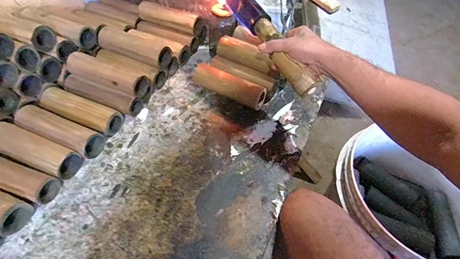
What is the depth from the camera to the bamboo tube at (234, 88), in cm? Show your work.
Edges: (193, 71), (264, 100)
Real span across the view ≈ 18.6 cm
Apparent span = sqrt((264 - 193)^2 + (100 - 71)^2) = 77 px
Focal length ≈ 280 px
Distance = focal length * real span / apparent span = 280 * 18.6 / 77 = 67.6 cm
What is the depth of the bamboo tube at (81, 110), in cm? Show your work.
Edges: (42, 93), (121, 127)
Real span across the view ≈ 19.0 cm
Apparent span = sqrt((121 - 42)^2 + (127 - 93)^2) = 86 px
Distance = focal length * real span / apparent span = 280 * 19.0 / 86 = 61.9 cm
